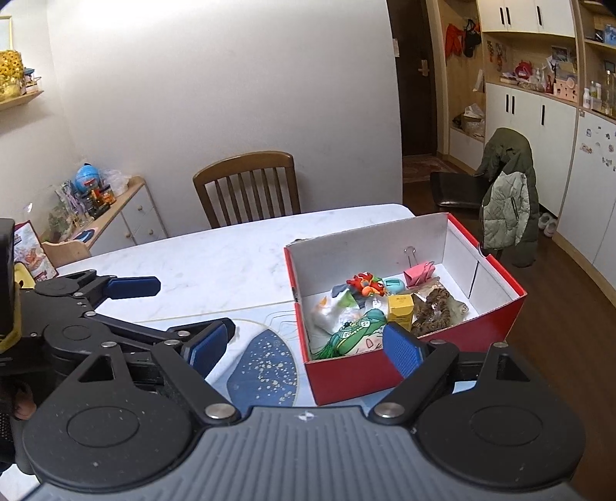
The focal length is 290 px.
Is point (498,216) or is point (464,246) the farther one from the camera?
Point (498,216) sits farther back.

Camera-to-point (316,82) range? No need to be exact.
About 43 in from the camera.

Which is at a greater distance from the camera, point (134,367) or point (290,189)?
Point (290,189) is more distant.

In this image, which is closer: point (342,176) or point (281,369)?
That's point (281,369).

